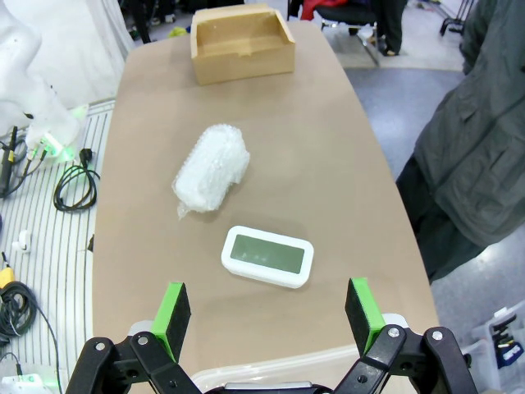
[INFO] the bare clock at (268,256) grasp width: 73 mm.
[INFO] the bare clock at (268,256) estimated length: 135 mm.
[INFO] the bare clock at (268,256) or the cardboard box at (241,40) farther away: The cardboard box.
